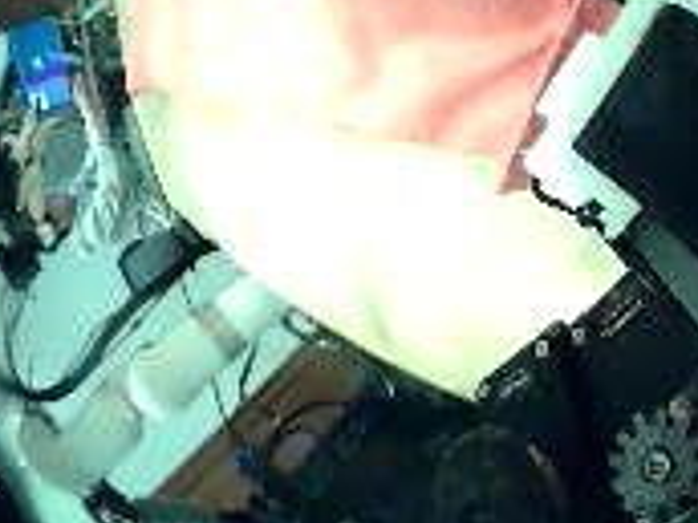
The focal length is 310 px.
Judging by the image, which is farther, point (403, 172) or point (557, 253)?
point (403, 172)

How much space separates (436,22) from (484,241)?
0.112 m

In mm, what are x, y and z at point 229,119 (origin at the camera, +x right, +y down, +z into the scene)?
(-120, -123, 271)

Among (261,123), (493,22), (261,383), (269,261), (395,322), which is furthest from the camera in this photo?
(261,383)

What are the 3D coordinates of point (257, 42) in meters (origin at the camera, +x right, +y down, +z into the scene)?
(-0.074, -0.143, 0.181)

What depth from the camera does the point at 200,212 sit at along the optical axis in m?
0.552

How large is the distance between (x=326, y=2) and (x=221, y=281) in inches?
99.23

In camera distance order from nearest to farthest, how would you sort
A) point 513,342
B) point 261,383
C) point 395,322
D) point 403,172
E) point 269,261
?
1. point 403,172
2. point 513,342
3. point 395,322
4. point 269,261
5. point 261,383

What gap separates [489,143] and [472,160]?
0.040 feet

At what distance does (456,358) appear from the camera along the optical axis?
0.845 ft

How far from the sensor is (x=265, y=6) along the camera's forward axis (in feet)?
0.510

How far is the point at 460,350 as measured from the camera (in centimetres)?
24.3

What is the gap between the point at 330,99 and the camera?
16.4 cm

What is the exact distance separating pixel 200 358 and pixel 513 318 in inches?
17.66

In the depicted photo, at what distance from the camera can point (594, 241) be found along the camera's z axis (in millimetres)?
108

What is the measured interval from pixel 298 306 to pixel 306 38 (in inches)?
14.04

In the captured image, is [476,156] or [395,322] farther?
[395,322]

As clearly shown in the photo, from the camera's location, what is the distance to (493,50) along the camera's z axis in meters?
0.087

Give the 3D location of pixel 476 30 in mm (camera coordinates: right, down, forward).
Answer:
(44, -87, 86)

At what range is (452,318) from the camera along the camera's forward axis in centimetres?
21.9

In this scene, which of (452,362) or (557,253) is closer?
(557,253)

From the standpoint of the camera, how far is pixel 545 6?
64mm

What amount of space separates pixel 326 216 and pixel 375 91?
0.398 ft
